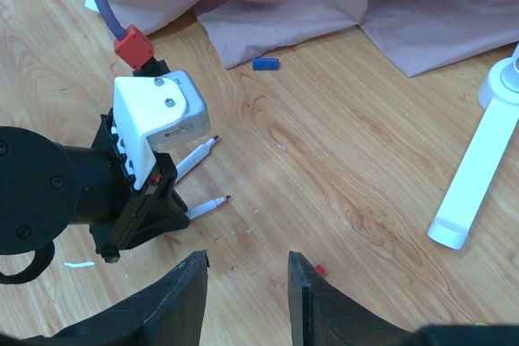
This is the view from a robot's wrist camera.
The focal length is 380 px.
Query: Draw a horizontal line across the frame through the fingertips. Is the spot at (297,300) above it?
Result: No
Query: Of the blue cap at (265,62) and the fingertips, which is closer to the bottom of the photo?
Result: The fingertips
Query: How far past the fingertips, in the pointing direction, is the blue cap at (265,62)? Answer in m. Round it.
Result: Approx. 0.34 m
